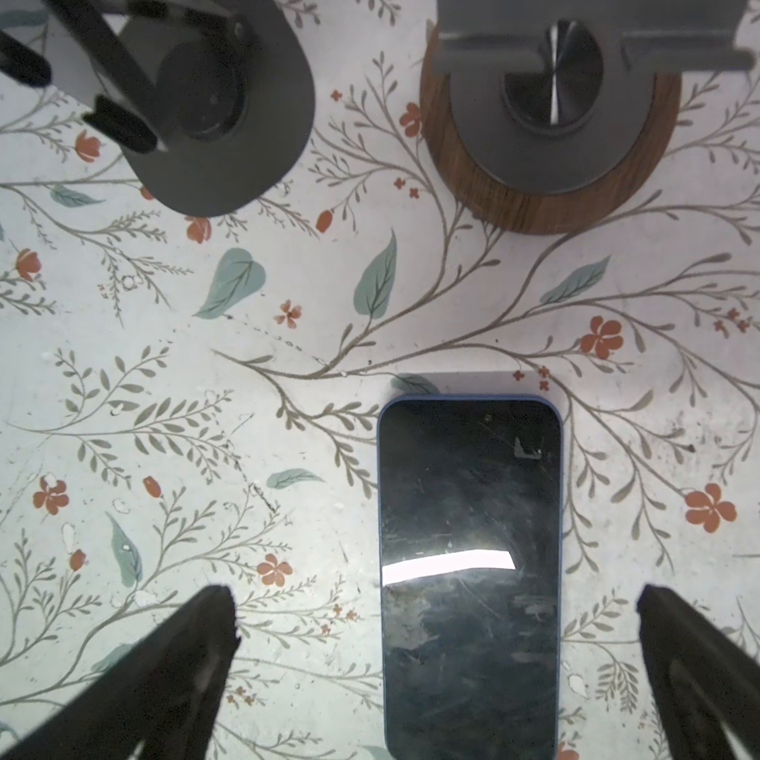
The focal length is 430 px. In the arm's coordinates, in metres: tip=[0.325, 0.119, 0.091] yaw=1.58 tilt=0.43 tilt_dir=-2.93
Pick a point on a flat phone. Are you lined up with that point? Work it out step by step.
Flat phone: pixel (470, 572)
Spot straight below the gripper: (456, 503)
Gap right in the image ≈ 0.006 m
Gap up in the image ≈ -0.026 m
Image right, in the arm's axes = (cos(yaw), sin(yaw)) = (cos(1.58), sin(1.58)) = (-0.009, 1.000)
Image up, in the arm's axes = (-sin(yaw), cos(yaw)) = (-1.000, -0.009)
Move = gap right × image right + gap up × image up = 0.006 × (-0.009, 1.000) + (-0.026) × (-1.000, -0.009) = (0.026, 0.006) m
New position = tip + move = (0.325, 0.119) + (0.026, 0.006) = (0.351, 0.125) m
Length of the move = √(0.026² + 0.006²) = 0.027 m
Lined up (within 0.02 m)? 0.027 ≥ 0.02, so no
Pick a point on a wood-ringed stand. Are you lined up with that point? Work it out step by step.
Wood-ringed stand: pixel (548, 117)
Spot straight below the gripper: (456, 503)
Gap right in the image ≈ 0.031 m
Gap up in the image ≈ 0.134 m
Image right, in the arm's axes = (cos(yaw), sin(yaw)) = (cos(1.58), sin(1.58)) = (-0.009, 1.000)
Image up, in the arm's axes = (-sin(yaw), cos(yaw)) = (-1.000, -0.009)
Move = gap right × image right + gap up × image up = 0.031 × (-0.009, 1.000) + 0.134 × (-1.000, -0.009) = (-0.134, 0.030) m
New position = tip + move = (0.325, 0.119) + (-0.134, 0.030) = (0.191, 0.149) m
Length of the move = √((-0.134)² + 0.030²) = 0.137 m
Lined up (within 0.02 m)? 0.137 ≥ 0.02, so no
